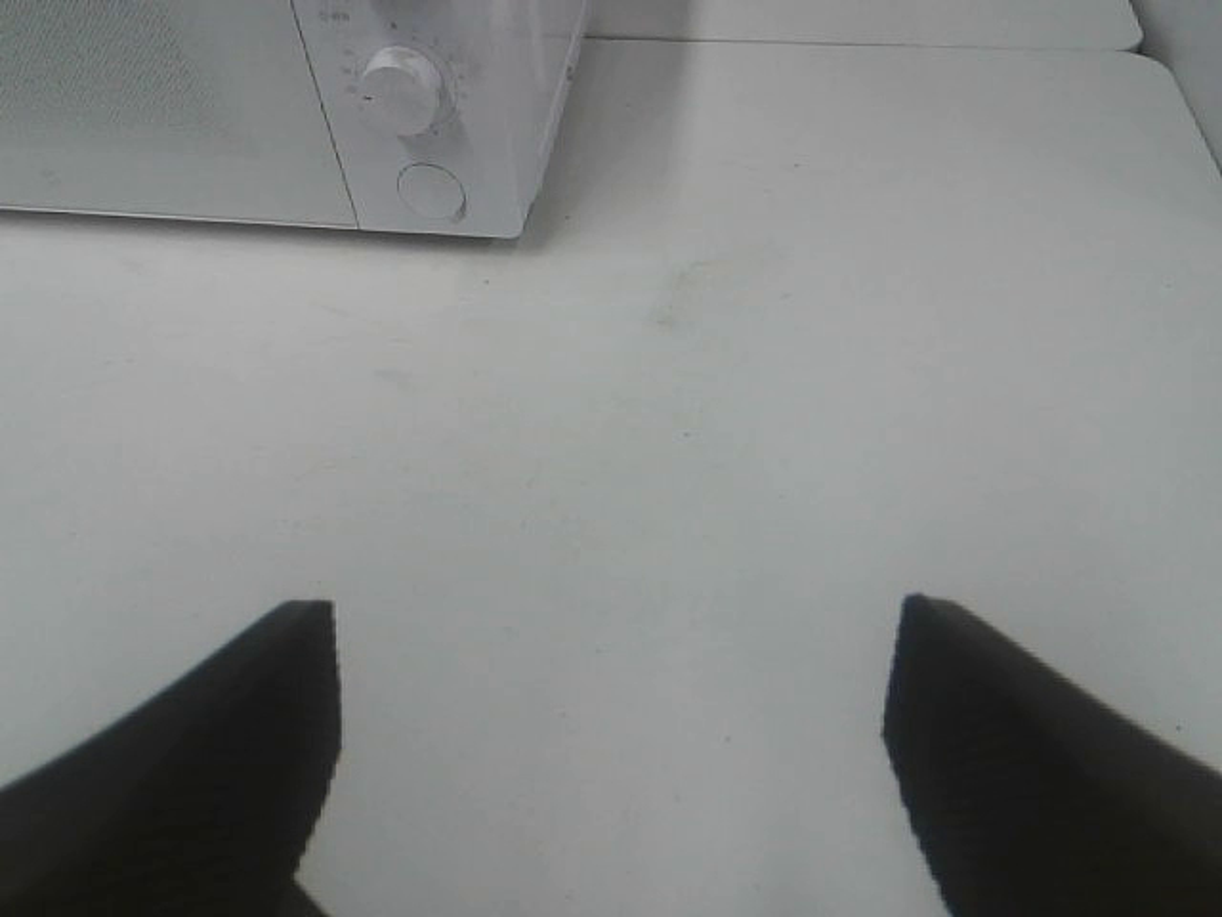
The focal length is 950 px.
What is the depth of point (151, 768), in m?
0.079
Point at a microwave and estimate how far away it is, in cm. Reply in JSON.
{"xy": [384, 115], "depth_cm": 45.0}
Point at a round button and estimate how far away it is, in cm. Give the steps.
Location: (430, 190)
Opposite edges: (400, 192), (464, 192)
Apparent size = 464 − 400 = 64 px
Actual size ≈ 3.5 cm
Depth = focal length × actual size / apparent size = 950 × 3.5 / 64 = 52.0 cm
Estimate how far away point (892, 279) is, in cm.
52.0
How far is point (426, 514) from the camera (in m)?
0.431
